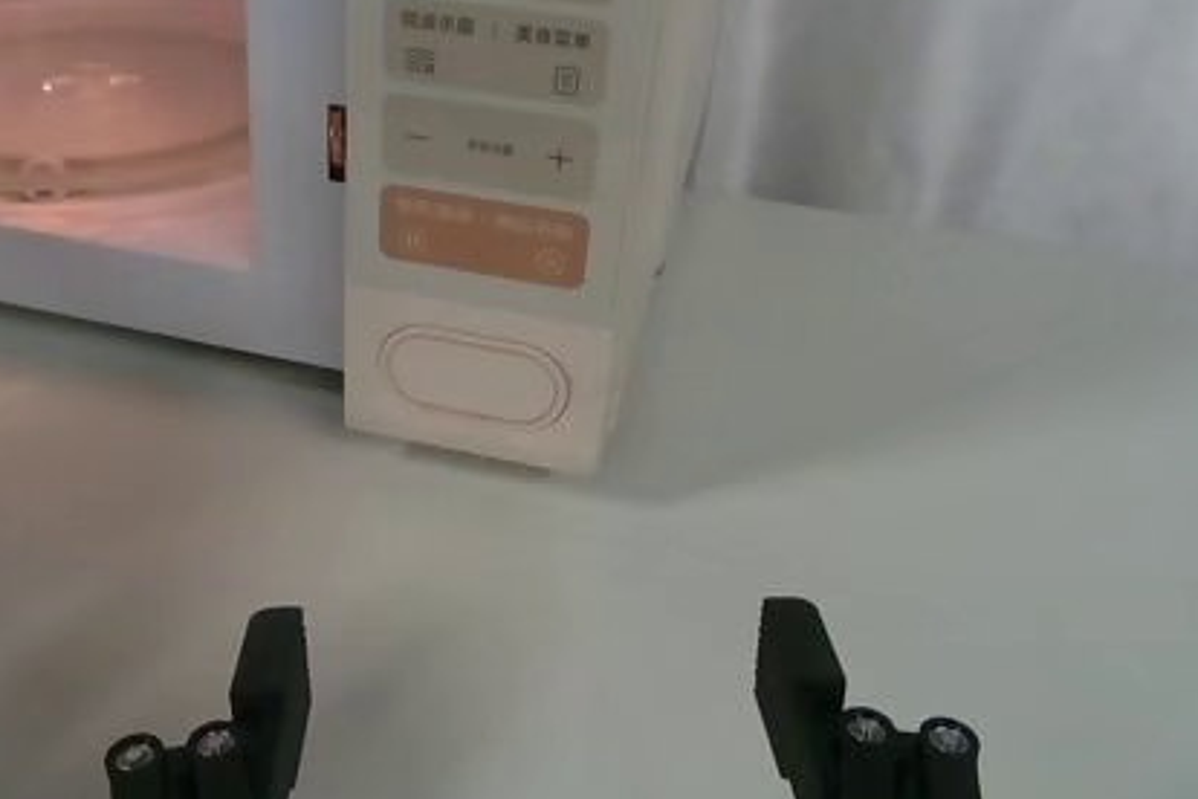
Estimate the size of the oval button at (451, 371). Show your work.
True size ≈ 5.7 cm
Endpoints: (379, 359), (567, 391)
Apparent size = √((567 − 379)² + (391 − 359)²) = 191 px
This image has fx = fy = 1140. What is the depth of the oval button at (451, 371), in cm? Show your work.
Depth = focal length × true size / apparent size = 1140 × 5.7 / 191 = 34.0 cm
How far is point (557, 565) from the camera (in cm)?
32.9
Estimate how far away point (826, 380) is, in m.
0.423
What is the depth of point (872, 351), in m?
0.444
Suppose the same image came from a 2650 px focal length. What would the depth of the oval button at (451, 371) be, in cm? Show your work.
Depth = focal length × true size / apparent size = 2650 × 5.7 / 191 = 79.1 cm
